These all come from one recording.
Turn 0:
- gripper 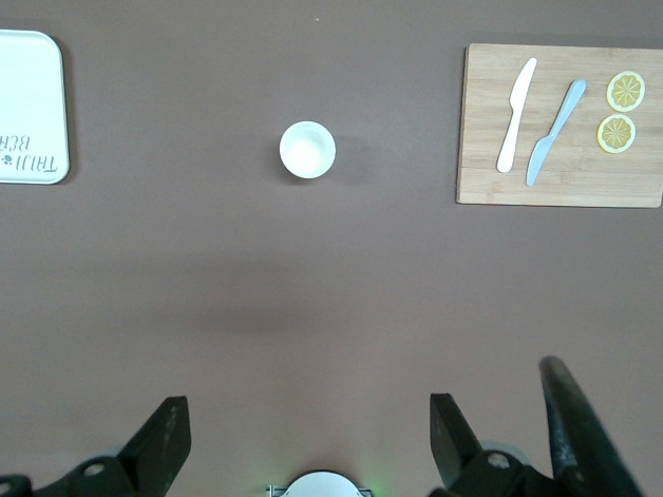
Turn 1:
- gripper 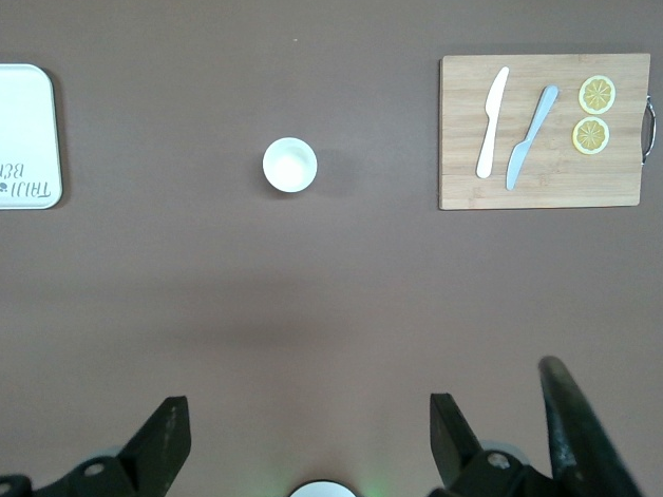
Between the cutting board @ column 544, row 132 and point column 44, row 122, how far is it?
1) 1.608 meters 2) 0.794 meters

2)

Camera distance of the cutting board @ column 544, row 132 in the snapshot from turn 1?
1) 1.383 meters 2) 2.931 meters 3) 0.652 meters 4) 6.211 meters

3)

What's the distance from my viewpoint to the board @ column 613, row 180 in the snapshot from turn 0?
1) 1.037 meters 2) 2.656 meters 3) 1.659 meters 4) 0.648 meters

4)

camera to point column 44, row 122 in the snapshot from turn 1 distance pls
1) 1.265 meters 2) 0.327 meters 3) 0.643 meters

3)

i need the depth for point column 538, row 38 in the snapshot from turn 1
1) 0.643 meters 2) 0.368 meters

1)

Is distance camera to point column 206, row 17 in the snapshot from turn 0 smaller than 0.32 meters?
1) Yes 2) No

2)

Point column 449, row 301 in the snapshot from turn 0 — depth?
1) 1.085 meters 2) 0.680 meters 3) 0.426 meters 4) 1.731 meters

2)

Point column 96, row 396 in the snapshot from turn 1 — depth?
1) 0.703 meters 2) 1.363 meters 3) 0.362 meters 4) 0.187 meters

1)

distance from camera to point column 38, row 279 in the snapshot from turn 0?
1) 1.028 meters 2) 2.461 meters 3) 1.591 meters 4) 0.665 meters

4)

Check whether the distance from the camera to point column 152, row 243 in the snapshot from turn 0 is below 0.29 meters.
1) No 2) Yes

1)

